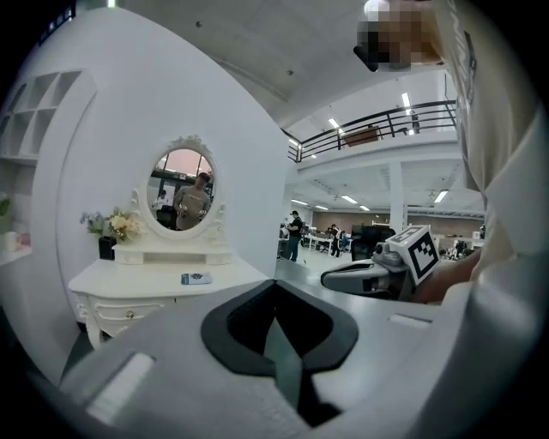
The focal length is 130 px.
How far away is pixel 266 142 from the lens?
1.22 metres

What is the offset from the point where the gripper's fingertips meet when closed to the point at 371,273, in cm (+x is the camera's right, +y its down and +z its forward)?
(13.9, 3.2, 5.2)

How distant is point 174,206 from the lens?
762mm

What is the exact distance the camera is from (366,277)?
162mm

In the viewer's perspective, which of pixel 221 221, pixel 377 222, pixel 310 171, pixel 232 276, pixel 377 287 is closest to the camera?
pixel 377 287

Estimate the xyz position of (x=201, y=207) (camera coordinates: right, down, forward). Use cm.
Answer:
(-54.6, -7.4, 87.7)

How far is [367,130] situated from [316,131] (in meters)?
3.49

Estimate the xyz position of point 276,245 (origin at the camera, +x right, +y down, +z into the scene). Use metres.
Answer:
(0.014, 0.307, 1.369)

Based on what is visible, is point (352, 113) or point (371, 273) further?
point (352, 113)

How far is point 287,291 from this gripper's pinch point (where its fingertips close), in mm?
20

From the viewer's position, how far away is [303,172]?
3.95 metres

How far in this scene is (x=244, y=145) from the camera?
3.463 feet

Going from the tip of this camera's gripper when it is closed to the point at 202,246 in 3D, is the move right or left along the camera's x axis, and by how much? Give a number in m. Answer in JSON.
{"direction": "left", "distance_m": 0.545}

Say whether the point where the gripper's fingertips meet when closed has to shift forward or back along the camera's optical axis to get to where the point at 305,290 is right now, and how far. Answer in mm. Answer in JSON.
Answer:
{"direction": "back", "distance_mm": 24}

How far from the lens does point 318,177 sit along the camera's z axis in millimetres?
3764

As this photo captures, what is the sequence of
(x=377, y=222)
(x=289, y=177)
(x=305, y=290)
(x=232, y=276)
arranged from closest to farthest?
(x=305, y=290) → (x=232, y=276) → (x=289, y=177) → (x=377, y=222)

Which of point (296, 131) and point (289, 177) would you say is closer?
point (289, 177)

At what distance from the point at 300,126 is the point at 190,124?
6.10 m

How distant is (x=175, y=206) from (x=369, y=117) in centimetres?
480.4

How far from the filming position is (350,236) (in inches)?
218.58

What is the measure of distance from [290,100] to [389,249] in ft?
21.27

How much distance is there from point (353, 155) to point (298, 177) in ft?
6.21

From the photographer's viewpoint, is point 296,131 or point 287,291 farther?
point 296,131

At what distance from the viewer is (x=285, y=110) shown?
470.2 centimetres

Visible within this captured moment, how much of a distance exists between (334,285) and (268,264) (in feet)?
3.90

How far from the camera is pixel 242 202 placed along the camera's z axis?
1078 mm

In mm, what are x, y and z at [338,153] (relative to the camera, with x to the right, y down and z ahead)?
(1548, -1558, 2822)
